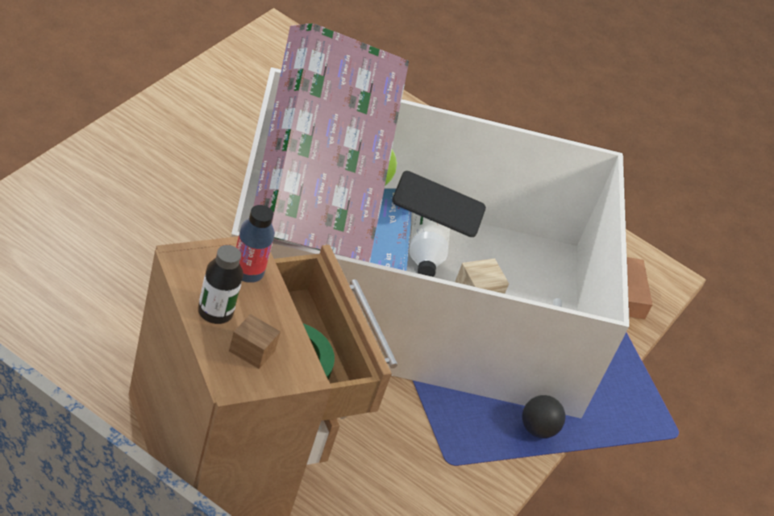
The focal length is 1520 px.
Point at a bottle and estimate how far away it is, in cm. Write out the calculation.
Pixel: (255, 243)
Edges: (238, 239), (271, 247)
Size in the image = sqrt((271 - 238)**2 + (247 - 239)**2) = 34 px
Actual size ~ 4.4 cm
Distance from the camera = focal length * actual size / size in the image = 1520 * 4.4 / 34 = 196.7 cm
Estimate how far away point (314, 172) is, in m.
2.203
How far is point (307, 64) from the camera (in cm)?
218.6
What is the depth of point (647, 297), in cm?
258.1
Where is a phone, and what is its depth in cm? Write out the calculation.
Pixel: (439, 204)
Edges: (397, 186), (480, 221)
Size in the image = sqrt((480 - 397)**2 + (221 - 186)**2) = 90 px
Actual size ~ 14.4 cm
Distance from the camera = focal length * actual size / size in the image = 1520 * 14.4 / 90 = 243.2 cm
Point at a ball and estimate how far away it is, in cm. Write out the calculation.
Pixel: (543, 416)
Edges: (528, 401), (558, 431)
Size in the image = sqrt((558 - 528)**2 + (431 - 401)**2) = 42 px
Actual size ~ 6.4 cm
Distance from the camera = focal length * actual size / size in the image = 1520 * 6.4 / 42 = 231.6 cm
